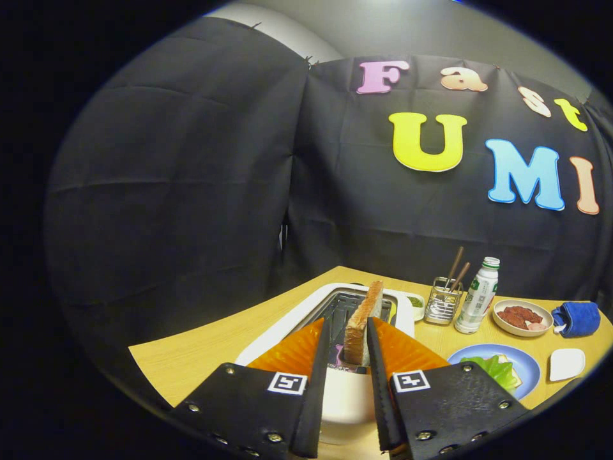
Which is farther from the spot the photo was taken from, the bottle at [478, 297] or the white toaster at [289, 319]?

the bottle

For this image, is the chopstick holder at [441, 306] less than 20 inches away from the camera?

yes

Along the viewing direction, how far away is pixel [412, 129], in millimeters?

661 millimeters

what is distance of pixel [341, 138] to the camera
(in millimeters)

803 millimeters

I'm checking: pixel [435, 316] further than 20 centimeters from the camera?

yes

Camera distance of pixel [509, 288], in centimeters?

44.6 centimeters

